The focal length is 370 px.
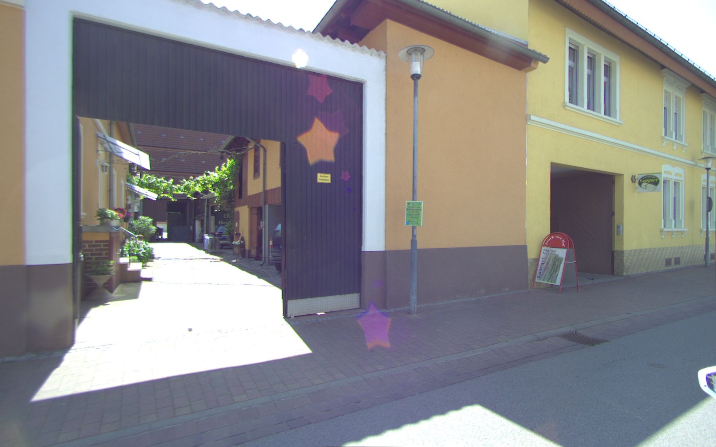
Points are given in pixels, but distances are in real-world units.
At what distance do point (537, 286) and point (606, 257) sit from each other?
5280 mm

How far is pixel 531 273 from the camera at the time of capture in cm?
939

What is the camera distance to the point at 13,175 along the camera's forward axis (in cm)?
425

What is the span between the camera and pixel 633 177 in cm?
1275

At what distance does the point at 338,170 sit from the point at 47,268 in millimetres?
4208

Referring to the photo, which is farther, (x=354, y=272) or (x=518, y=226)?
(x=518, y=226)

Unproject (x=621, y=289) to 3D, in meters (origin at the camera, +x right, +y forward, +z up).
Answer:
(7.37, 10.38, -1.73)

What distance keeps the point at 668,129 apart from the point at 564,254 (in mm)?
10395

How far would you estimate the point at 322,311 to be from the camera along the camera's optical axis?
630cm

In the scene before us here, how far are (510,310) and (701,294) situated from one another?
240 inches

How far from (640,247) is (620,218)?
1.84 metres

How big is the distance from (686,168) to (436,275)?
15.5m

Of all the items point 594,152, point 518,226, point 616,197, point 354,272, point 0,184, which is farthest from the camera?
point 616,197

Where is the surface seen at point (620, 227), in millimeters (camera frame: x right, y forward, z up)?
(8703, 12297, -37)

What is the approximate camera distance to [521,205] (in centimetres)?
913

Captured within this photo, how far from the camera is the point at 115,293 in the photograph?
27.5ft

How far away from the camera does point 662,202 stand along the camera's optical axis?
580 inches

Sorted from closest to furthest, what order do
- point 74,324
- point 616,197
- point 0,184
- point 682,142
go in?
point 0,184 < point 74,324 < point 616,197 < point 682,142

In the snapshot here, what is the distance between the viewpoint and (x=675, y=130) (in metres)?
15.2

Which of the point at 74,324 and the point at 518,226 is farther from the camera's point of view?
the point at 518,226

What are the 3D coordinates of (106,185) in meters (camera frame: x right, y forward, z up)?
(-7.63, 11.03, 1.17)

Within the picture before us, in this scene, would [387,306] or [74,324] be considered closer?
[74,324]

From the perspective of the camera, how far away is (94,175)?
9.15 metres
